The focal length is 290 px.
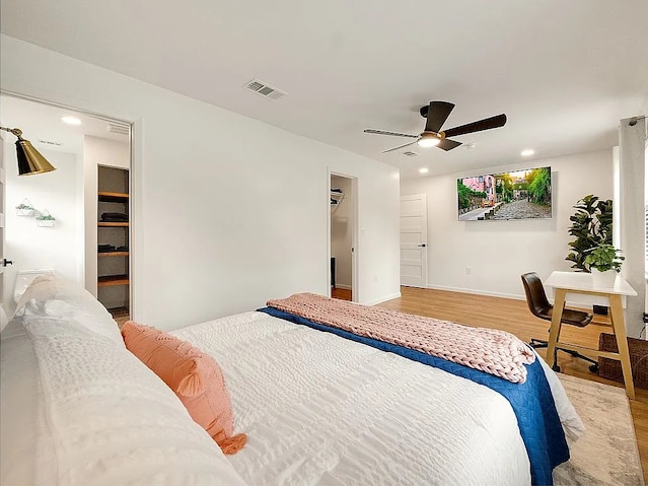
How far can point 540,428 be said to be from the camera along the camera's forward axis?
1.25 meters

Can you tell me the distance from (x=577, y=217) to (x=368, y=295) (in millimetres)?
3353

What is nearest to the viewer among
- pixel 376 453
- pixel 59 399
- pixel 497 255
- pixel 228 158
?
pixel 59 399

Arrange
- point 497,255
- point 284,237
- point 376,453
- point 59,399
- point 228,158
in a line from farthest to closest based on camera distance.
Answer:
point 497,255, point 284,237, point 228,158, point 376,453, point 59,399

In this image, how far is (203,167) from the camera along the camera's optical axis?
2952mm

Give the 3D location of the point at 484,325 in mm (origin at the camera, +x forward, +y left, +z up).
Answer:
(3915, -2127, -1090)

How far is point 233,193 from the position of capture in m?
3.21

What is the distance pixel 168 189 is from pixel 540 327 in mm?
4675

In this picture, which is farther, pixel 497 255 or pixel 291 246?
pixel 497 255

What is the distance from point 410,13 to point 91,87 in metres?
2.42

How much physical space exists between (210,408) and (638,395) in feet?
10.4

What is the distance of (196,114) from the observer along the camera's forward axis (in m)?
2.91

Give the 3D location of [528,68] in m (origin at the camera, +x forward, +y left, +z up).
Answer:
(2.37, -1.65, 1.40)

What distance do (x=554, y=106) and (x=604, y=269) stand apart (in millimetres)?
1721

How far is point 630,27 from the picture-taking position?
6.29 feet

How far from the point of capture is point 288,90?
2.73m

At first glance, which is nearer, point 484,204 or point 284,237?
point 284,237

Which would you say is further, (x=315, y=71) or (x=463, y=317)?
(x=463, y=317)

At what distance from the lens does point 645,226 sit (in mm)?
2972

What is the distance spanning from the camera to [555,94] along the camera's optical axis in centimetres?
279

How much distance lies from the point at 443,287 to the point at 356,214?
2955mm

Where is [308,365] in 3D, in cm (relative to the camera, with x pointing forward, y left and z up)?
(137, 7, -57)

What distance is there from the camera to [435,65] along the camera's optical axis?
2.31 meters
